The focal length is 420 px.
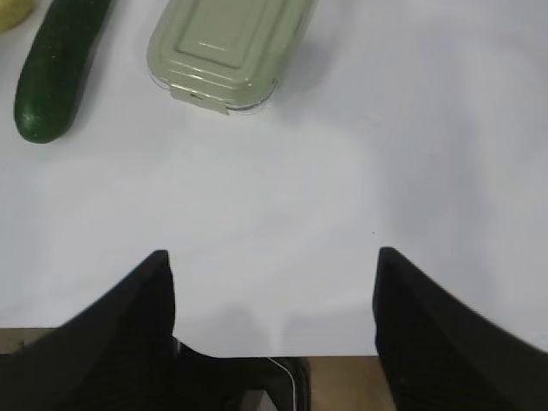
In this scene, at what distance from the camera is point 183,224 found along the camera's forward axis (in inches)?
13.85

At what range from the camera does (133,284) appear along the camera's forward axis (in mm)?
96

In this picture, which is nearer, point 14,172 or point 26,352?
point 26,352

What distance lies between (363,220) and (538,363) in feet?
0.893

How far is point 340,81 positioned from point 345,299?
0.181 m

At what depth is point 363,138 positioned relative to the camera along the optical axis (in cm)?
35.1

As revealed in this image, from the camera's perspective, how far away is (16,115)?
346 mm

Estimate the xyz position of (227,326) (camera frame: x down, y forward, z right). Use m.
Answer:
(0.094, 0.335, -0.036)

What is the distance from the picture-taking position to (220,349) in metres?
0.332

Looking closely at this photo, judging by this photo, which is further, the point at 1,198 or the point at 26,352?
the point at 1,198

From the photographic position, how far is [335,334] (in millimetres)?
326

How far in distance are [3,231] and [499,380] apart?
39.9cm

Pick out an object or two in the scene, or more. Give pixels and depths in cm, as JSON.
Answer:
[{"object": "lemon", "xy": [9, 9], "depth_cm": 37.8}]

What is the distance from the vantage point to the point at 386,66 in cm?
36.0

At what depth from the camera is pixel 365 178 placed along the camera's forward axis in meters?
0.345

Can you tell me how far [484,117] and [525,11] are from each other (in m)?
0.104

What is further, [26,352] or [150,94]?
[150,94]

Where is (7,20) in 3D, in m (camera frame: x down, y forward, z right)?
(-0.168, 0.383, -0.242)
